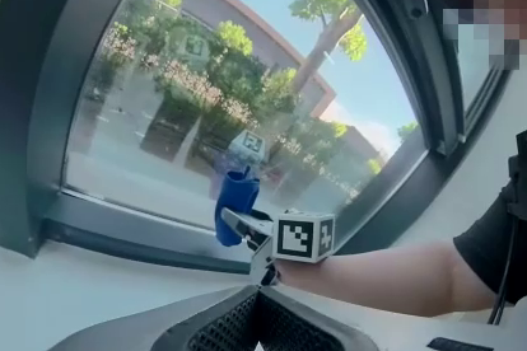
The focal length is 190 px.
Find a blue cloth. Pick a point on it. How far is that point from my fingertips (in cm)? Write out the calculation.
Where the fingertips would meet: pixel (266, 281), depth ≈ 11.0 cm
Blue cloth: pixel (239, 188), depth ≈ 33.4 cm
Ahead = object depth − fingertip depth = 33.4 − 11.0 = 22.4 cm
Right of the fingertips ≈ -3.2 cm
Down from the fingertips ≈ -6.1 cm
Straight-line distance = √(ahead² + right² + down²) = √(22.4² + (-3.2)² + (-6.1)²) = 23.4 cm
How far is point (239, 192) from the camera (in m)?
0.34
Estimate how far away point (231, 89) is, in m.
0.32
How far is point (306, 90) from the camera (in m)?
0.36
